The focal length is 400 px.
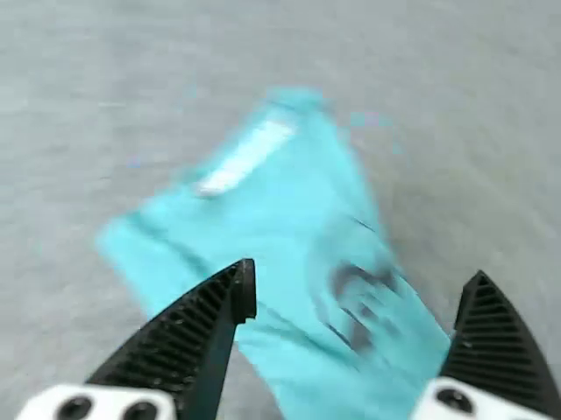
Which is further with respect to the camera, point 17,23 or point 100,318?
point 17,23

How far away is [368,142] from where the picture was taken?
37.3cm

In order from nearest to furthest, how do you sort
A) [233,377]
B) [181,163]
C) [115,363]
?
1. [115,363]
2. [233,377]
3. [181,163]

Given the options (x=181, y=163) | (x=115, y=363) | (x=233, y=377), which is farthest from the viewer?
(x=181, y=163)

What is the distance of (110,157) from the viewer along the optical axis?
0.352 meters

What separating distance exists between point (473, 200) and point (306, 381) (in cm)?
21.6

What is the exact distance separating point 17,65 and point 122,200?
172mm

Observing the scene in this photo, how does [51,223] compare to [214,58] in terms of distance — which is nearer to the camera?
[51,223]

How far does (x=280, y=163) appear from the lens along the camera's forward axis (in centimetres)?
36.1

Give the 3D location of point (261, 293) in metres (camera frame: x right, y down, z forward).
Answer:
(-0.007, 0.072, 0.327)

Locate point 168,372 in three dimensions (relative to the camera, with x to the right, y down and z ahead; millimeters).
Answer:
(-21, 35, 84)

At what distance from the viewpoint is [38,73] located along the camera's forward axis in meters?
0.373

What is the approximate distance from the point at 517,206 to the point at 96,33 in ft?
1.406

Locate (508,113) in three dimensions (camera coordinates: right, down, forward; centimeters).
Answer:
(23.4, -9.1, 39.3)

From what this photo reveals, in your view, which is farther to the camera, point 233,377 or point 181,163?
point 181,163

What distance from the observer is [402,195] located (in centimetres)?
36.0

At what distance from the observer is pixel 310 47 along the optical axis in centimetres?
40.1

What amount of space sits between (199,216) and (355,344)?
0.165 metres

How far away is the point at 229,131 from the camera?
367 millimetres

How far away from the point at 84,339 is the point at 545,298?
381 mm

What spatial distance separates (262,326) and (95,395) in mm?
257

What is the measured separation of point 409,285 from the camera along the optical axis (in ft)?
1.106

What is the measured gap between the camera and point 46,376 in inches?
11.82
